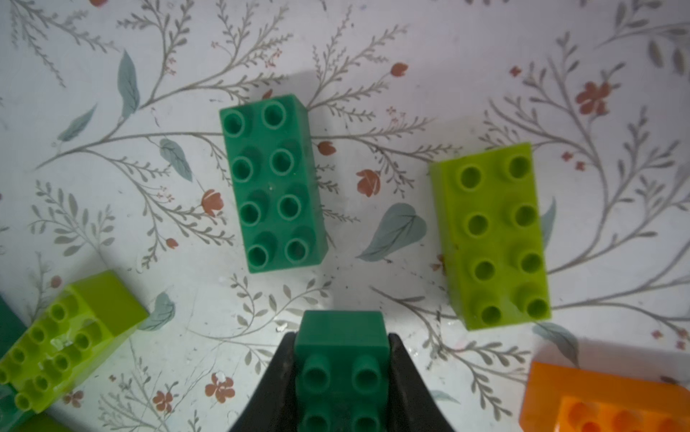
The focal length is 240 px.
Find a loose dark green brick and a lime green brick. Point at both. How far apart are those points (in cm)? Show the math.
Loose dark green brick: pixel (272, 184), depth ≈ 9.8 cm
Lime green brick: pixel (488, 235), depth ≈ 9.0 cm
Offset in the image plane ≈ 8.5 cm
Depth offset = 9.8 − 9.0 = 0.8 cm
Straight-line distance = √(offset in the image plane² + depth offset²) = √(8.5² + 0.8²) = 8.5 cm
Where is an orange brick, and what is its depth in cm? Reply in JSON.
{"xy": [605, 400], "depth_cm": 9.5}
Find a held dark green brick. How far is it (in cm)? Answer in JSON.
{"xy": [342, 374], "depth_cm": 7.9}
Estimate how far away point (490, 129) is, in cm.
10.4
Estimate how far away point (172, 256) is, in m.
0.126
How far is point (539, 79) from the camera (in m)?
0.100
